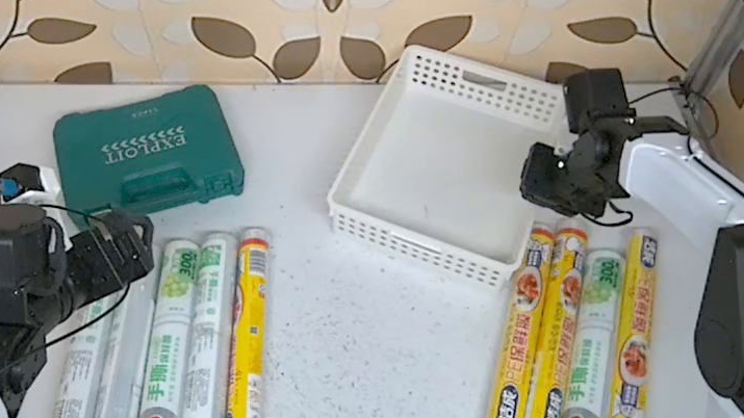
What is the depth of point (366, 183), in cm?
110.3
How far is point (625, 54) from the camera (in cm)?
121.2
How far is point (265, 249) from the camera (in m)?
1.01
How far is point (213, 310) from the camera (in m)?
0.93
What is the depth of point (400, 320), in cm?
97.6
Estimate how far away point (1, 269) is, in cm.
58.8
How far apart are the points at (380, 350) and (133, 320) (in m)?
0.31
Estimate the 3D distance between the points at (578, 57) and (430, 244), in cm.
47.9
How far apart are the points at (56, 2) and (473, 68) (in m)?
0.63
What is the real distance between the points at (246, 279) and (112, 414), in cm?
22.7
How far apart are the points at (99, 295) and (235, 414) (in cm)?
24.7
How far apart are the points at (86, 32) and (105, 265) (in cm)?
58.1
